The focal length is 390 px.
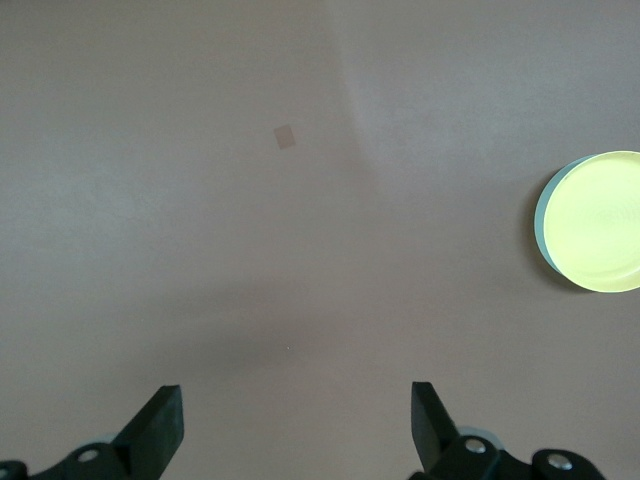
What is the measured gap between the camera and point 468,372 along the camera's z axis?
0.57 metres

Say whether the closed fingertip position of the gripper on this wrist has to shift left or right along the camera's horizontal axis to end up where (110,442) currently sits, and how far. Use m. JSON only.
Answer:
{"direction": "left", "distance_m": 0.053}

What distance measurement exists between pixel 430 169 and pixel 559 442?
1.477 feet

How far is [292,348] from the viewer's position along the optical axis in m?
0.57

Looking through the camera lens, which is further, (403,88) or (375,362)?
(375,362)

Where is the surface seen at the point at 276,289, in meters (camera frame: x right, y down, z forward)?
(-0.068, 0.065, 0.563)

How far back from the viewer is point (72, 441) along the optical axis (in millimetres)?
605

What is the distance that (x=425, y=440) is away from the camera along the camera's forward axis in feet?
0.42

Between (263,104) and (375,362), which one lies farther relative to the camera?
(375,362)

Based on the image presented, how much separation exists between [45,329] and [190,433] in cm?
27.2

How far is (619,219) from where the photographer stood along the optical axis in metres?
0.53

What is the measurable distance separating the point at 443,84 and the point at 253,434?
57.9 centimetres

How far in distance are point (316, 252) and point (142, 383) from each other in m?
0.34

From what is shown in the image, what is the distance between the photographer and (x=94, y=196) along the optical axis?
1.828 feet

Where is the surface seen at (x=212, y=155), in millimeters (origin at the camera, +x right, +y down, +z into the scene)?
(-155, -125, 544)

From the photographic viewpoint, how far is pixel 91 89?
0.54 meters

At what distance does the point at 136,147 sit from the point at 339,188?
294 mm

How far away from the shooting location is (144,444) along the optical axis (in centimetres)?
11.8

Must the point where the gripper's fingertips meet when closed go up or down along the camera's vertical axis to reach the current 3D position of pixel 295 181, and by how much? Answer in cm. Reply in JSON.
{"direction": "up", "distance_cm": 15.0}

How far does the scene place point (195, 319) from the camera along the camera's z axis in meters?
0.57

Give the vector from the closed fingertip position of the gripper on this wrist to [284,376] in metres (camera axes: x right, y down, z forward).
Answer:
(-0.047, 0.135, 0.414)

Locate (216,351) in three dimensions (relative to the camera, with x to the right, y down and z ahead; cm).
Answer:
(-15.9, 16.0, 57.8)

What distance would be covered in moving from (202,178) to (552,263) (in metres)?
0.50

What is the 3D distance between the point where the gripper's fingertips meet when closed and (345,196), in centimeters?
40.2

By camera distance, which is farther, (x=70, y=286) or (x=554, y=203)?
(x=70, y=286)
